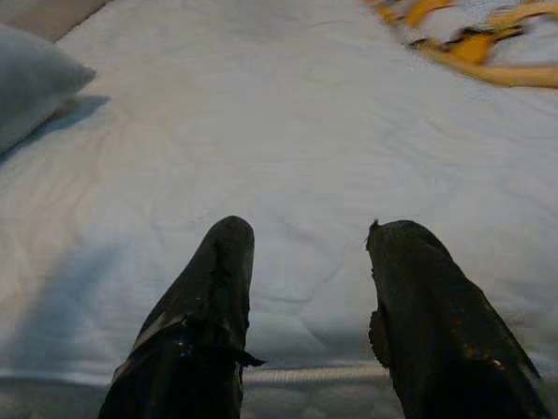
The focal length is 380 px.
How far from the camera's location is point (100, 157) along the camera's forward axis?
0.46 m

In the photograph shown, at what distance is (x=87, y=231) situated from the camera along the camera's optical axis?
1.212 feet

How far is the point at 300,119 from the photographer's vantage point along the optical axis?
0.47m

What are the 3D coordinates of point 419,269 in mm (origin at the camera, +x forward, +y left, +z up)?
(74, -28, -12)

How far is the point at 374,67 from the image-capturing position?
1.796 feet

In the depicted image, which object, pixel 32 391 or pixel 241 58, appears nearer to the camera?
pixel 32 391

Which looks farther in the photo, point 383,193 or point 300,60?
point 300,60

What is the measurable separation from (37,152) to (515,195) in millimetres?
537

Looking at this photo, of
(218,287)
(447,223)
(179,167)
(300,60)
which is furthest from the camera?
(300,60)

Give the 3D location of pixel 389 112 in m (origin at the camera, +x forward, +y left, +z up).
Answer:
(0.451, -0.134, 0.116)

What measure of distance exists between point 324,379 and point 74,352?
21.5cm

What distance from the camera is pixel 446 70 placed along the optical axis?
507 millimetres

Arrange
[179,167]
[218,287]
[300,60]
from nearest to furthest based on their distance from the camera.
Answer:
1. [218,287]
2. [179,167]
3. [300,60]

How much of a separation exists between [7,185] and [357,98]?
0.43 metres

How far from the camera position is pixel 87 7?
0.96 m

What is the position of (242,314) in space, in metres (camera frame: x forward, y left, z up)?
(0.075, 0.007, -0.021)

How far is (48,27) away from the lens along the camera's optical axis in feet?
2.75

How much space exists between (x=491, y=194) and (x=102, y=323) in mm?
361

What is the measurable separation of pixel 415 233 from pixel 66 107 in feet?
2.00

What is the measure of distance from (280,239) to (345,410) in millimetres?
174

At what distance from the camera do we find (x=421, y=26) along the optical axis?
1.850 feet

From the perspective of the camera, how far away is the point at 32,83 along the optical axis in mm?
470
